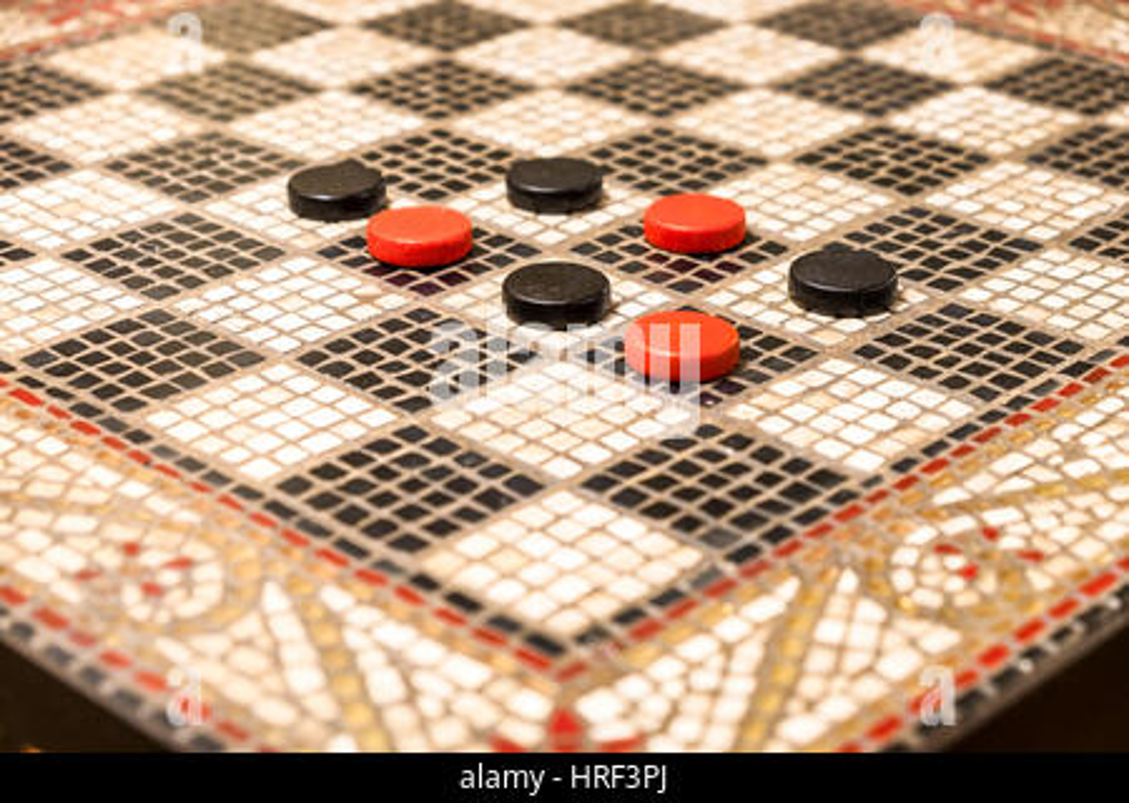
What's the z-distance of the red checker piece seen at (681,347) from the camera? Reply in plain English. The estimated depth of the red checker piece seen at (681,347) from the camera is 71.9 cm.
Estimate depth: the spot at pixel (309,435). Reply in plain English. The depth at the spot at pixel (309,435) is 69.5 cm.
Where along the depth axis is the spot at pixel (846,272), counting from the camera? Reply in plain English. The spot at pixel (846,272) lies at roughly 76.3 cm from the camera.
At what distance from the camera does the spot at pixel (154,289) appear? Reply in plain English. Along the camera's viewing axis, the spot at pixel (154,289) is 77.9 cm out.
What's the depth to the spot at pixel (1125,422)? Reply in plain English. The estimated depth of the spot at pixel (1125,422) from the camera is 70.0 cm.
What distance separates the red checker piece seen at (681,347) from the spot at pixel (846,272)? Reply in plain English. Measured in 3D, the distance from the red checker piece seen at (681,347) to the spot at pixel (846,272) is 7.1 cm.
